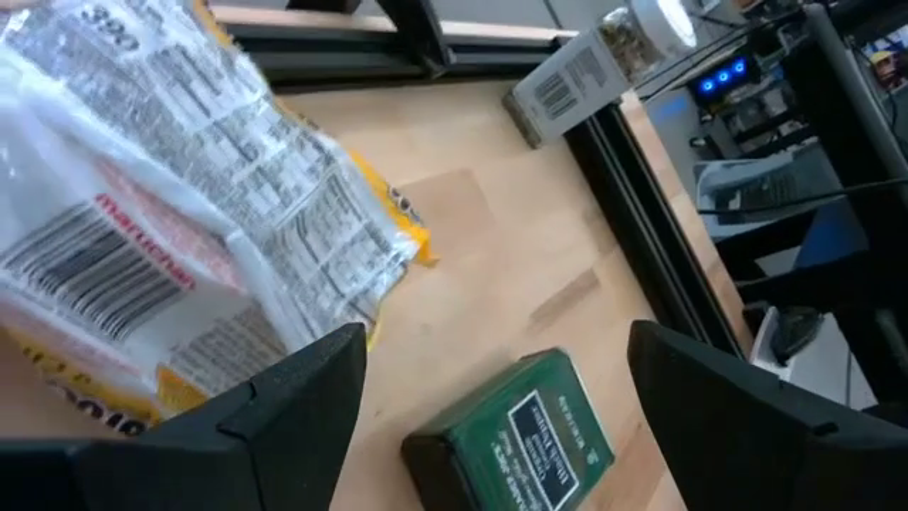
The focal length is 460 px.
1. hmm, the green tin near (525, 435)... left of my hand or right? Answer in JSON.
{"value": "right"}
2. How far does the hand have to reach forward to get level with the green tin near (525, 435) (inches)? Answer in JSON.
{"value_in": 2.0}
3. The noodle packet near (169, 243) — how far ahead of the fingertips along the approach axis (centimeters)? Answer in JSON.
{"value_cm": 0.6}
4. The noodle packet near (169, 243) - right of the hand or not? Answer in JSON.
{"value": false}
